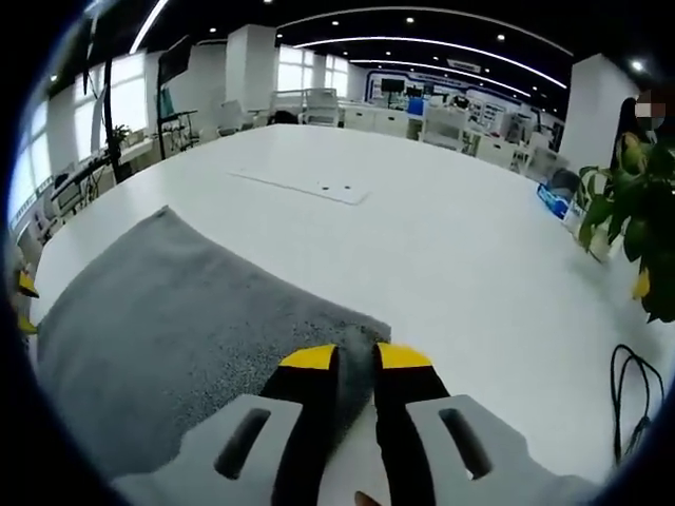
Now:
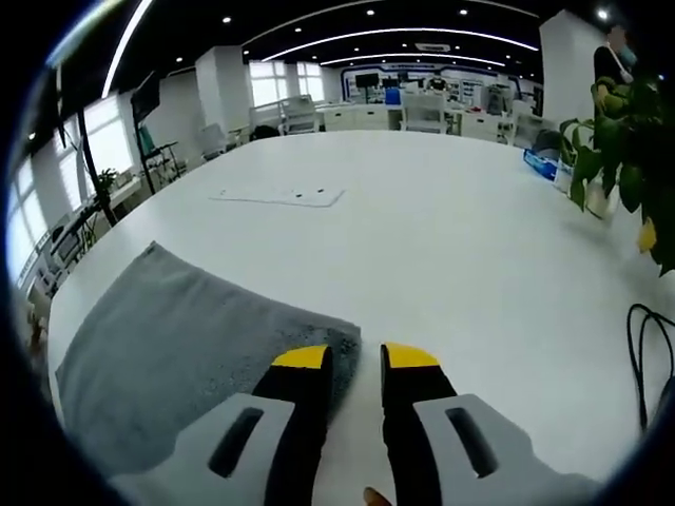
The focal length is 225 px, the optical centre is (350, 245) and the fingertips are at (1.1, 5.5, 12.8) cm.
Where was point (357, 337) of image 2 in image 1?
[387, 335]
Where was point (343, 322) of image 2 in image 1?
[375, 321]
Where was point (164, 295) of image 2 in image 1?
[171, 265]
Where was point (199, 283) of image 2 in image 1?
[218, 259]
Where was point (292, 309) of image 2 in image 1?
[320, 300]
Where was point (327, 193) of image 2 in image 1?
[354, 191]
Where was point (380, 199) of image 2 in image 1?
[404, 207]
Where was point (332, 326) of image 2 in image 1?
[366, 324]
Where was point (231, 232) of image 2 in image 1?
[252, 211]
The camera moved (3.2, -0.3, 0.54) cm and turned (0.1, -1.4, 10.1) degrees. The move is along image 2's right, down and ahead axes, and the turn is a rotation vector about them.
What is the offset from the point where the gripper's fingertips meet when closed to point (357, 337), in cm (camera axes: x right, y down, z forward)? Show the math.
In image 1: (387, 335)
Lens distortion: small
Without the rotation = (387, 335) rotated by (-0.1, 1.4, -10.1) degrees = (408, 328)
Disparity in x = 408 - 357 = 51 px
Pixels from centre = 408 - 350 = 58 px
Depth = (focal length × move right - pixels from centre × move ahead) / disparity = (225 × 3.2 - 58 × 0.54) / 51 = (720 - 31.32) / 51 = 688.68 / 51 = 13.5 cm
Right of the camera ≈ 0.4 cm
Down from the camera ≈ 5.8 cm
From the fingertips = (right, down, depth) - fingertips = (0.4, 5.8, 13.5) - (1.1, 5.5, 12.8) = (-0.7, 0.3, 0.7) cm
Between the fingers? maybe
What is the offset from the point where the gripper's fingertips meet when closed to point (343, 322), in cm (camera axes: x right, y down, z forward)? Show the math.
In image 1: (375, 321)
Lens distortion: small
Without the rotation = (375, 321) rotated by (-0.1, 1.4, -10.1) degrees = (394, 316)
Disparity in x = 394 - 343 = 51 px
Pixels from centre = 394 - 350 = 44 px
Depth = (focal length × move right - pixels from centre × move ahead) / disparity = (225 × 3.2 - 44 × 0.54) / 51 = (720 - 23.76) / 51 = 696.24 / 51 = 13.7 cm
Right of the camera = (x - centre x) × depth / focal length = (343 - 350) × 13.7 / 225 = -0.4 cm
Down from the camera = (y - centre y) × depth / focal length = (322 - 245) × 13.7 / 225 = 4.7 cm
From the fingertips = (right, down, depth) - fingertips = (-0.4, 4.7, 13.7) - (1.1, 5.5, 12.8) = (-1.5, -0.8, 0.9) cm
Between the fingers? maybe
